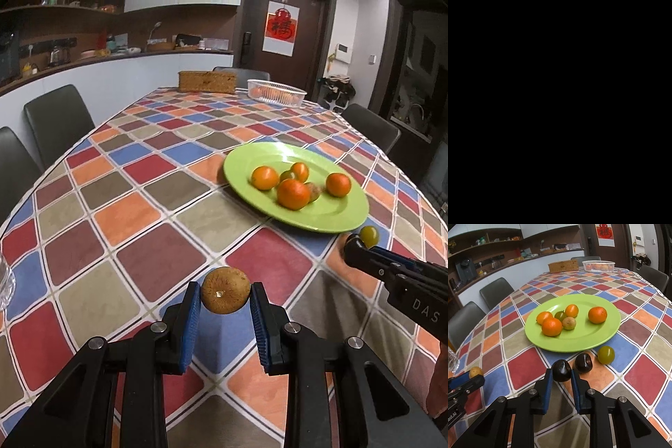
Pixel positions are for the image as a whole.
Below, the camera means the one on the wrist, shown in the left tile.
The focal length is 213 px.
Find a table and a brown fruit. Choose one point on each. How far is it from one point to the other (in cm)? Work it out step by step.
Table: at (159, 254), depth ≈ 19.5 cm
Brown fruit: at (226, 290), depth ≈ 10.9 cm
Gap across the image ≈ 6.4 cm
Depth gap = 19.5 − 10.9 = 8.6 cm
Distance = √(gap across the image² + depth gap²) = √(6.4² + 8.6²) = 10.7 cm
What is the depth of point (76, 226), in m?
0.21
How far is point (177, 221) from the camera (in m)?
0.23
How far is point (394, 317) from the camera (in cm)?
15.9
